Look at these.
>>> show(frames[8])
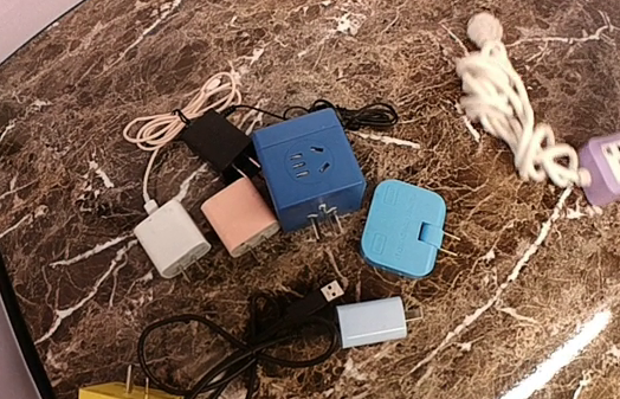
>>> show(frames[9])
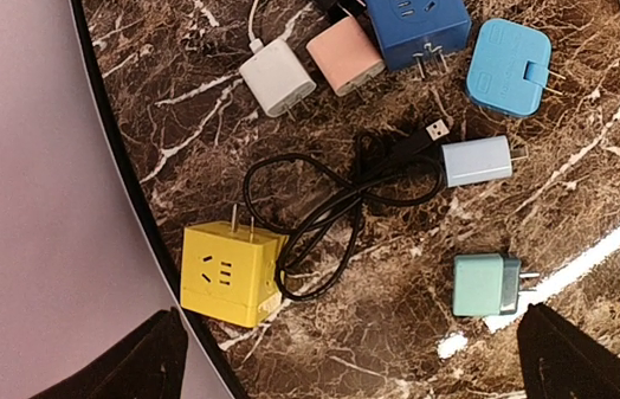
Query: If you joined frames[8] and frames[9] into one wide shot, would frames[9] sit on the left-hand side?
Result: yes
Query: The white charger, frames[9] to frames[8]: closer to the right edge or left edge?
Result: left edge
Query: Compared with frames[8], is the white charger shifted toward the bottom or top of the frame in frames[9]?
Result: top
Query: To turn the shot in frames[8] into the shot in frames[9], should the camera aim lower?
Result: yes
